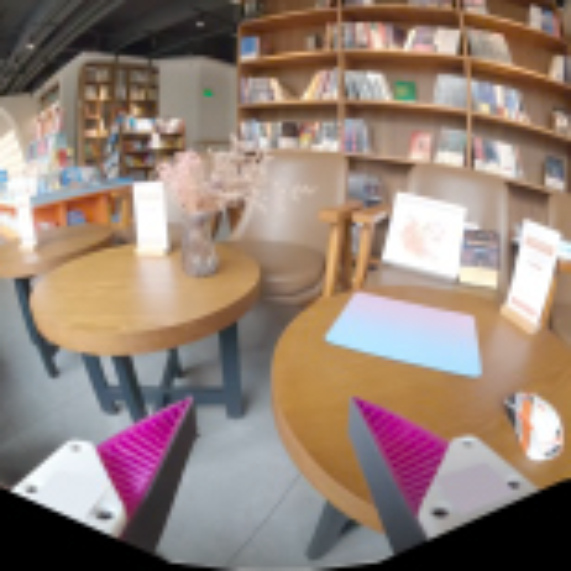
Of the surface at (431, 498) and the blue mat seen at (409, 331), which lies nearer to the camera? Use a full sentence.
For the surface at (431, 498) versus the blue mat seen at (409, 331), closer to the camera is the surface at (431, 498).
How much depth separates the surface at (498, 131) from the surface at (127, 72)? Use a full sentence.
Compared with the surface at (498, 131), the surface at (127, 72) is farther from the lens by 2.60 m.
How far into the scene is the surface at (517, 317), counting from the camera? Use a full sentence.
From the viewpoint of this photo, the surface at (517, 317) is 0.56 m away.
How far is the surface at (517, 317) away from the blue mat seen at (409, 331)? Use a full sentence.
The distance separating the surface at (517, 317) and the blue mat seen at (409, 331) is roughly 0.28 m.
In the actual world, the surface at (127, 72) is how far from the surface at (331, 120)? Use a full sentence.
The estimated distance from the surface at (331, 120) to the surface at (127, 72) is 4.51 m.
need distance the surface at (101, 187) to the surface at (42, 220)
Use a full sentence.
The surface at (42, 220) lies at a distance from the surface at (101, 187) of about 0.64 m.
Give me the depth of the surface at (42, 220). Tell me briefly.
The surface at (42, 220) sits 2.21 m from the camera.
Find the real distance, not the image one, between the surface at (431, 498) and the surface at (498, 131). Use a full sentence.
Taking depth into account, the surface at (431, 498) and the surface at (498, 131) are 2.40 m apart.
